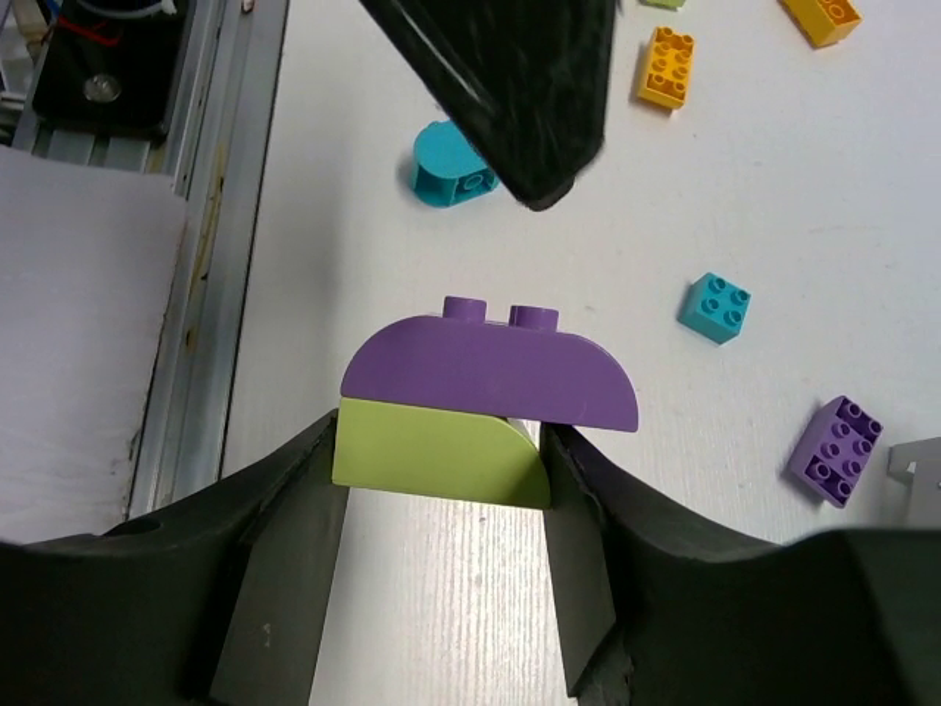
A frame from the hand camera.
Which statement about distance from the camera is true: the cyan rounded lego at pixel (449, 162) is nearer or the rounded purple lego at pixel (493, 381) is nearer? the rounded purple lego is nearer
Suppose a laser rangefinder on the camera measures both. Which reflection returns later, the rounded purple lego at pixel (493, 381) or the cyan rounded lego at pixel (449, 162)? the cyan rounded lego
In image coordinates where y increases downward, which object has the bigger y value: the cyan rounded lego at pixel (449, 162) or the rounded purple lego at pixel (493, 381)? the rounded purple lego
